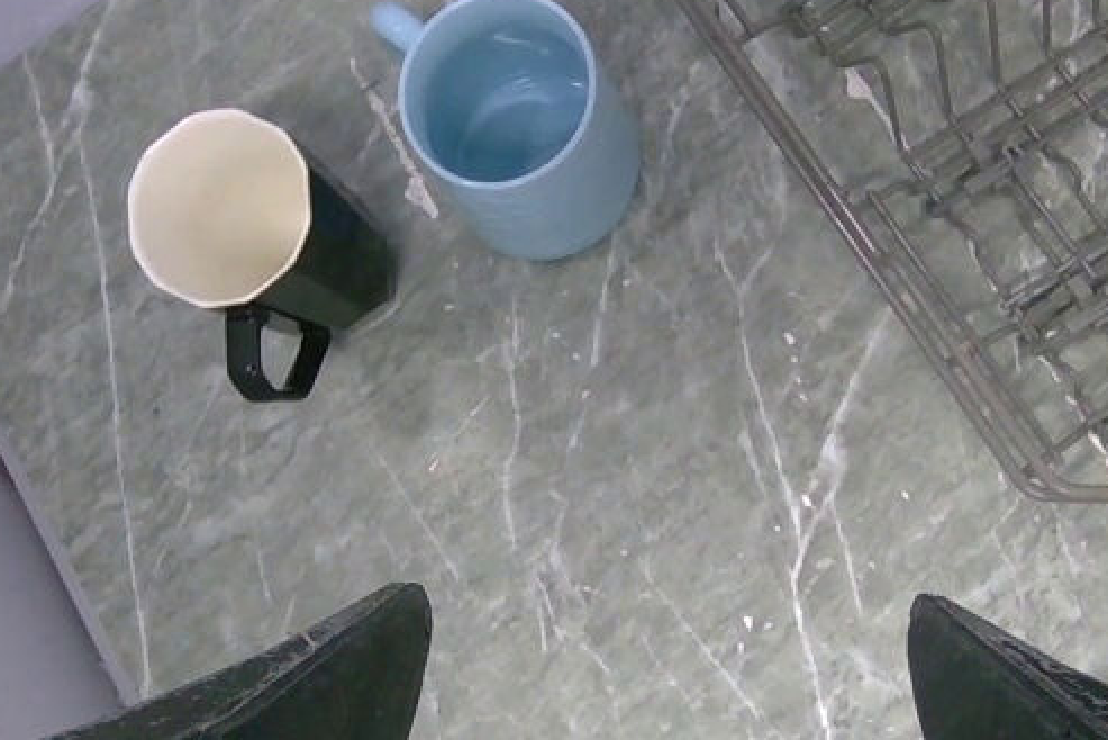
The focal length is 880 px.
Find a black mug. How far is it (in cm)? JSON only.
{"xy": [241, 228], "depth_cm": 41.2}
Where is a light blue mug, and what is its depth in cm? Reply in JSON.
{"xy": [511, 111], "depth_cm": 46.3}
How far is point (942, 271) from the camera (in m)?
0.440
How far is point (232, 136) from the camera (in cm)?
37.6
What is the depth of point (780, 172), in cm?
45.3
